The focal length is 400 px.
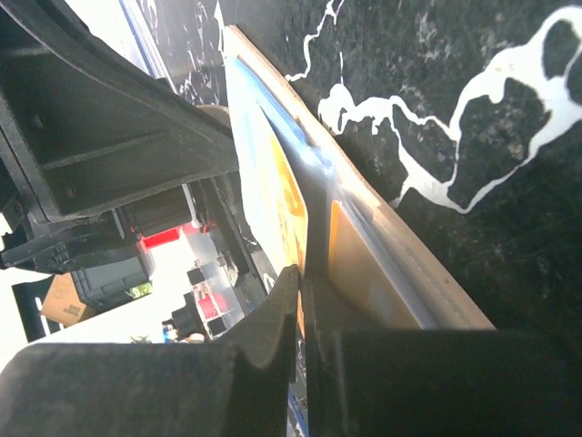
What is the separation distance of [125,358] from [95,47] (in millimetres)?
147

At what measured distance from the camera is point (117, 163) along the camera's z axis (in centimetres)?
16.4

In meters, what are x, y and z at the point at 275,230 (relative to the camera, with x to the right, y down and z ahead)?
(-0.006, 0.005, 0.165)

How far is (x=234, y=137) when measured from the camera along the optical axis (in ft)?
0.583

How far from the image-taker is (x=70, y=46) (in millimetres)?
138

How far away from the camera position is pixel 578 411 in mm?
32

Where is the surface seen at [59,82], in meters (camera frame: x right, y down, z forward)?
(-0.083, -0.049, 0.144)

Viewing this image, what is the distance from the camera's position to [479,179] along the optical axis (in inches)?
2.63

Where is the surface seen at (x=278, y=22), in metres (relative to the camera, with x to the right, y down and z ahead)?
(-0.003, -0.057, 0.115)

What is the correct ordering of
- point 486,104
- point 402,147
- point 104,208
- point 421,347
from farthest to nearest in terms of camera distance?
point 104,208
point 402,147
point 486,104
point 421,347

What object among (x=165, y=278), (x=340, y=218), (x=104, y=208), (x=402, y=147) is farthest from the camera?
(x=165, y=278)

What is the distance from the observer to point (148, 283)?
2.175 metres

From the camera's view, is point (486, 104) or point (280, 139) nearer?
point (486, 104)

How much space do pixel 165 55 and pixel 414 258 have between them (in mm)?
282

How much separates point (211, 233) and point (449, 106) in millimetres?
348

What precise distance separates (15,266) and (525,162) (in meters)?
0.339

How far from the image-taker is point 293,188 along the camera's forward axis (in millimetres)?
132

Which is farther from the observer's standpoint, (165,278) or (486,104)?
(165,278)

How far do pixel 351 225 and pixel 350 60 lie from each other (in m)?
0.041

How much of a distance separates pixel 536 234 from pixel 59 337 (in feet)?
8.132

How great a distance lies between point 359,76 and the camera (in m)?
0.088

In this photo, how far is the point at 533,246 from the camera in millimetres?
61
